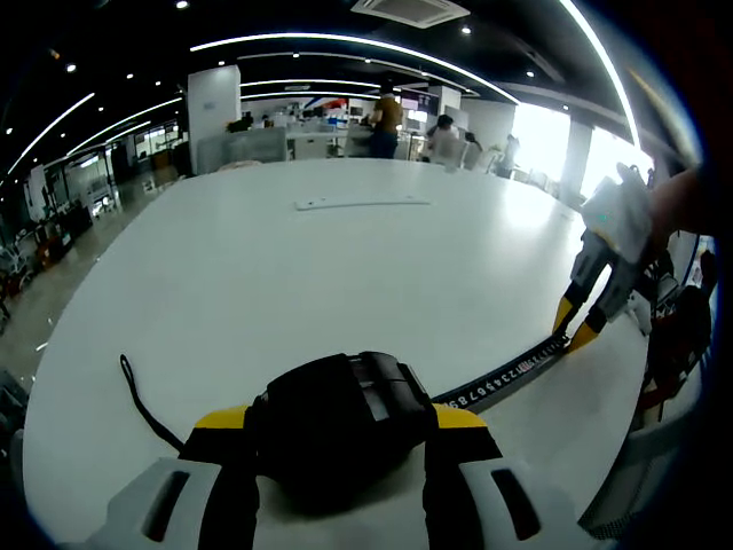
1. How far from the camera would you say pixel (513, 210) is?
approximately 23.5 inches
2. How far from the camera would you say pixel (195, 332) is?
approximately 7.7 inches
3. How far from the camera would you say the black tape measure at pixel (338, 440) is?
approximately 2.6 inches
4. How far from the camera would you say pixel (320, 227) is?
approximately 14.6 inches
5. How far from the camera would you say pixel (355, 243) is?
approximately 13.2 inches
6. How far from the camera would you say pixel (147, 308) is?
approximately 8.3 inches
